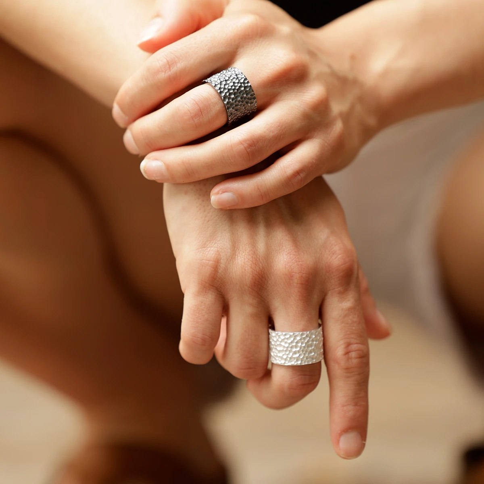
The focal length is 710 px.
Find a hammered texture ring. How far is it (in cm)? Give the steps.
Pixel: (234, 92)
Endpoints: (222, 70), (246, 115)
Apparent span = √((246 - 222)² + (115 - 70)²) = 51 px
True span ≈ 1.9 cm
Depth = focal length · true span / apparent span = 710 · 1.9 / 51 = 26.5 cm
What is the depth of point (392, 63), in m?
0.317
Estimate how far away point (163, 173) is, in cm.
26.9
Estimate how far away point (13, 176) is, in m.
0.339
